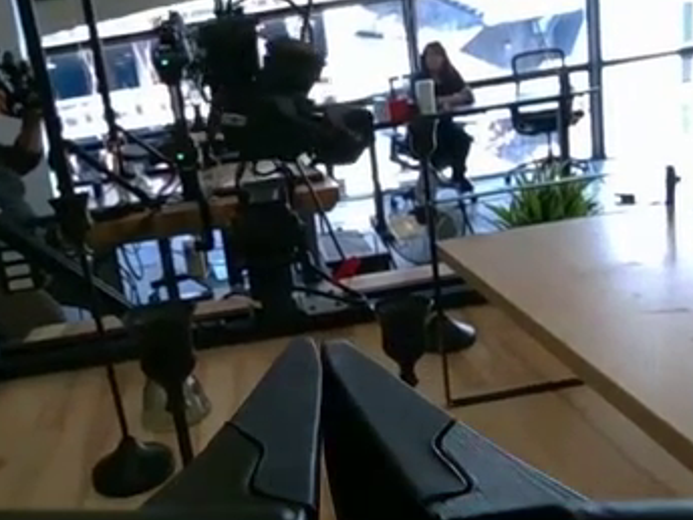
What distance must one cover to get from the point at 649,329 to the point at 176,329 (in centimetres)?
22.7

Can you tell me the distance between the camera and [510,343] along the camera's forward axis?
68.4 cm

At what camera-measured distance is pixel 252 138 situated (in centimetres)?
60.4

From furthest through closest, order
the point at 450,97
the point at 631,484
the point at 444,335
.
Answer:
the point at 450,97
the point at 444,335
the point at 631,484

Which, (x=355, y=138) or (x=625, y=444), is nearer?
(x=625, y=444)

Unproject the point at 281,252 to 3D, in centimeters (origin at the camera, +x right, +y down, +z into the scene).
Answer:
(-7.9, -0.9, 77.1)

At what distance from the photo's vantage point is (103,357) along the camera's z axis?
0.757m

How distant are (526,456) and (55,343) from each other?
577 millimetres

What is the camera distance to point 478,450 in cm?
7.1

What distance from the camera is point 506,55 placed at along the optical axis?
4.218 m

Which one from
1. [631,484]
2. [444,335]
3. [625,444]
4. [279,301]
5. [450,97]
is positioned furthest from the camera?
[450,97]

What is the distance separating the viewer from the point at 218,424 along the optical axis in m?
0.583

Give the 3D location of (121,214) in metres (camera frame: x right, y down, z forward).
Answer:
(-0.641, -0.130, 1.805)

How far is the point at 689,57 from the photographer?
3.967m

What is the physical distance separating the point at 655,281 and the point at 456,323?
0.347 meters

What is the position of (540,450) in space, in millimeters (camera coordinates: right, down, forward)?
(141, 140, 497)

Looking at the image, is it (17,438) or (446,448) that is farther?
(17,438)

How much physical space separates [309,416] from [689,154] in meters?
4.472

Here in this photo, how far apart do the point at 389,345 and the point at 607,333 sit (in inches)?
4.18

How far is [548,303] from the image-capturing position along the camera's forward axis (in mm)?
386

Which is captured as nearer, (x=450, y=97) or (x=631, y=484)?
(x=631, y=484)

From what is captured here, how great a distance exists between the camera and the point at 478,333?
2.372ft

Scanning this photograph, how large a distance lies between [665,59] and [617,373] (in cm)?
425.5
